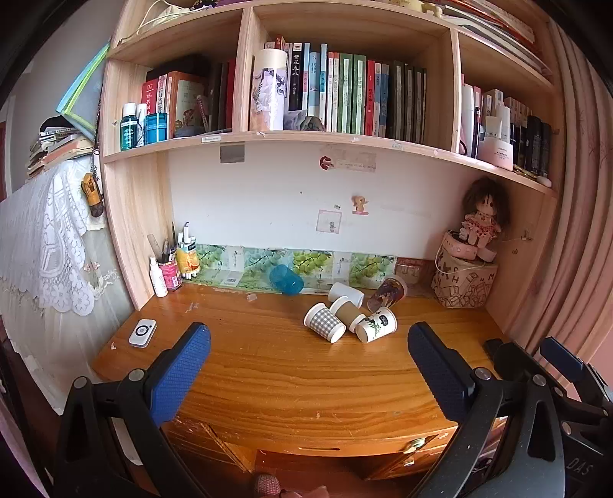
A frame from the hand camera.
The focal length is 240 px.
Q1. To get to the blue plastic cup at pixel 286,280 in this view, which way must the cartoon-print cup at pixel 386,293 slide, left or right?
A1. left

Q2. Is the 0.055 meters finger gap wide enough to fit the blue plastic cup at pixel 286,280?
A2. no

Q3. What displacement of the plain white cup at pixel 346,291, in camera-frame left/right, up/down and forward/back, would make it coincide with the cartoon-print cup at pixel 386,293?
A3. 0.109 meters right, 0.006 meters down, 0.025 meters back

